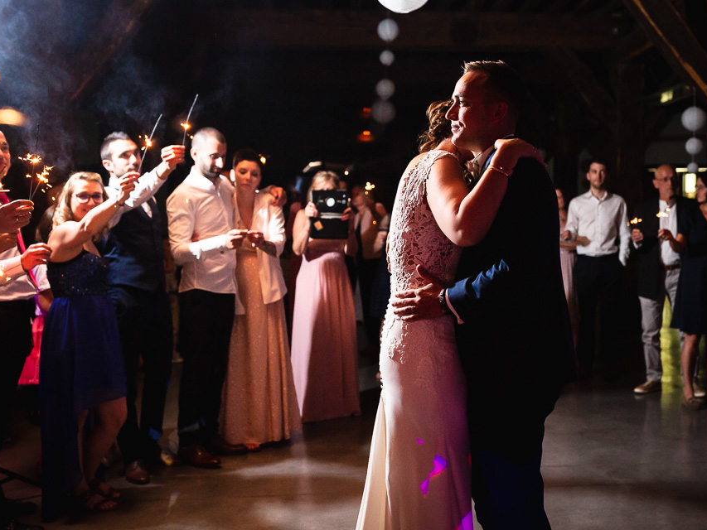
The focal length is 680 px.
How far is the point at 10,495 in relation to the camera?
3020 millimetres

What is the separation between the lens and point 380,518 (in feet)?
6.19

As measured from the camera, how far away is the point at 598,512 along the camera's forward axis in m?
2.84

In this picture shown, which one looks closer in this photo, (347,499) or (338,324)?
(347,499)

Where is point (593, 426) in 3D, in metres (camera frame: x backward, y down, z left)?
(-4.14, 0.98, -1.45)

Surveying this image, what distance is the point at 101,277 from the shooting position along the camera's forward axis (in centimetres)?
289

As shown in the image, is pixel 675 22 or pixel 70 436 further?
pixel 675 22

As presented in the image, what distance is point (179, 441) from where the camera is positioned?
11.5 ft

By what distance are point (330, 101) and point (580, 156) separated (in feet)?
17.5

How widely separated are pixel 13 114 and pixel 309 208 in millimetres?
1827

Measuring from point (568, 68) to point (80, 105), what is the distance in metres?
5.47

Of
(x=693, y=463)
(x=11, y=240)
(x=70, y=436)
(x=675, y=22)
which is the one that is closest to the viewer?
(x=11, y=240)

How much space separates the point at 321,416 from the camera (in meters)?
4.31

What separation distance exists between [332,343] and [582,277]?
7.68 ft

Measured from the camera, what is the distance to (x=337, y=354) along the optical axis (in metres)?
4.31

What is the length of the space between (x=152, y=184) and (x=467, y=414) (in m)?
1.99

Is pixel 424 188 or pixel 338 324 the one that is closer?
pixel 424 188

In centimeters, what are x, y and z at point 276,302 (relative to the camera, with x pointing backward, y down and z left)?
(-387, 22, 44)

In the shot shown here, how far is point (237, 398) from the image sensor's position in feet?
12.1

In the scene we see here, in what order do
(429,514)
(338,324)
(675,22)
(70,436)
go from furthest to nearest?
(675,22) → (338,324) → (70,436) → (429,514)

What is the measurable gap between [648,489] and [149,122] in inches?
138

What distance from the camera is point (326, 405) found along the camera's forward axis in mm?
4321

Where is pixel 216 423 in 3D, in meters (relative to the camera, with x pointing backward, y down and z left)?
(-3.61, 0.85, 0.73)
